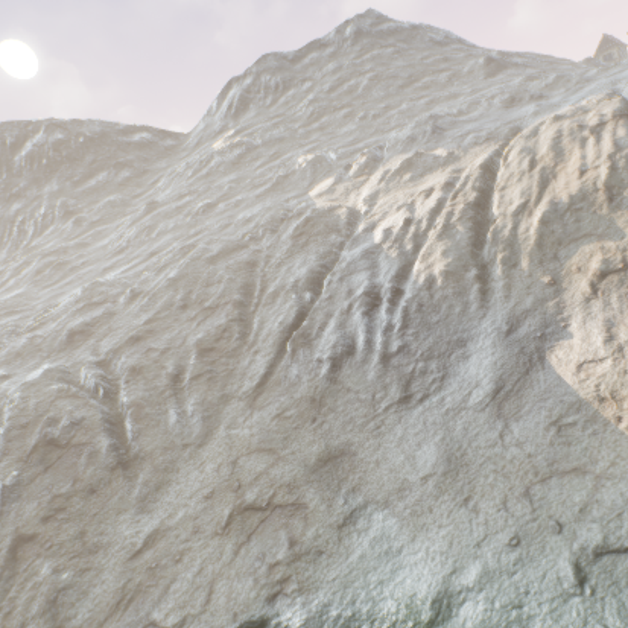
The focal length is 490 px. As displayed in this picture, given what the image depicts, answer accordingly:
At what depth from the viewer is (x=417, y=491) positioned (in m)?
16.7

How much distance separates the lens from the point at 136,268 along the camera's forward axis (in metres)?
50.6

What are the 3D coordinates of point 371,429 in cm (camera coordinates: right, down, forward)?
(254, 504, 2054)

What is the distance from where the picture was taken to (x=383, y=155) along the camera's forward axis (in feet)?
176

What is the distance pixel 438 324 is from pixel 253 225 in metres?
28.3

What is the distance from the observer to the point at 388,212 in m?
38.0

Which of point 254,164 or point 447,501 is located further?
point 254,164

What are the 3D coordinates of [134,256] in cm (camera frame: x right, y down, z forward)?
(-1878, -585, 5604)

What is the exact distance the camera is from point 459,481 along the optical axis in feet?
52.7

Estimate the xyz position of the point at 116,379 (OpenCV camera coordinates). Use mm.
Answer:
(-12048, 4218, 31776)

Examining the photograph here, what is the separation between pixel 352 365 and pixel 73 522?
47.1ft

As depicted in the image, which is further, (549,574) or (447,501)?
(447,501)

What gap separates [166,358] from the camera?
31.9 metres

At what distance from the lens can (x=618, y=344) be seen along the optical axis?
1744 cm

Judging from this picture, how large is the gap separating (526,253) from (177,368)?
69.2 ft

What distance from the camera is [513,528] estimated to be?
13356 millimetres

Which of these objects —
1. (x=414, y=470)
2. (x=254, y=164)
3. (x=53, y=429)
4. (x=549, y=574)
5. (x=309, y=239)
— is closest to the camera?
(x=549, y=574)

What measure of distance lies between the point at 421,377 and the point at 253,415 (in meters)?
8.77

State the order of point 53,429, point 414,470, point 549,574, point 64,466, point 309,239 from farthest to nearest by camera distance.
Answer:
point 309,239, point 53,429, point 64,466, point 414,470, point 549,574

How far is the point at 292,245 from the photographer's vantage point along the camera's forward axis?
3951 cm

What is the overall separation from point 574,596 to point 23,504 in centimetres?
2384

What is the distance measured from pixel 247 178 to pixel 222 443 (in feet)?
165

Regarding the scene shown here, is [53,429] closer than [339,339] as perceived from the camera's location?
No
